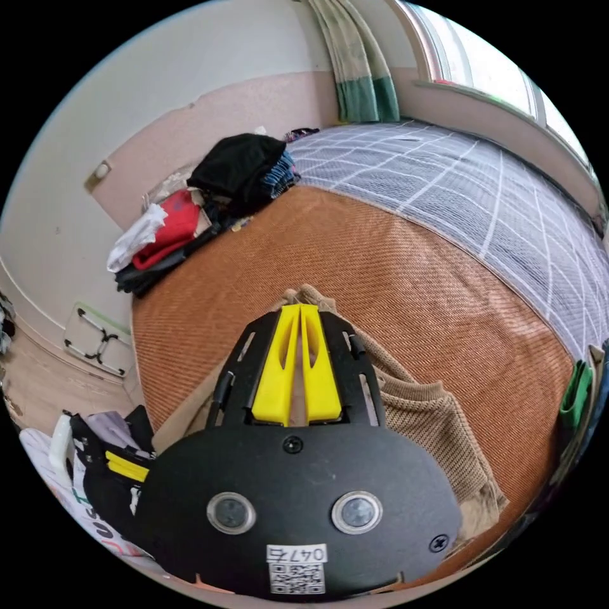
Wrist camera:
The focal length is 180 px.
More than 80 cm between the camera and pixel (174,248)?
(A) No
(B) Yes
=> A
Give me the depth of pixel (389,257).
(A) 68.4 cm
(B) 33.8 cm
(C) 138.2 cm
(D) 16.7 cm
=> B
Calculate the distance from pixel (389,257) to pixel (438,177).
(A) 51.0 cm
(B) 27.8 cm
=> A
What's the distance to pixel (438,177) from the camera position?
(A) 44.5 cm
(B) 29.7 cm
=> A
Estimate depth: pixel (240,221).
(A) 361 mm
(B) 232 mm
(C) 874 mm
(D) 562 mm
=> D
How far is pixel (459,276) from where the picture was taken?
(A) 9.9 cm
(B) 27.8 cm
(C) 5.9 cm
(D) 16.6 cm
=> B
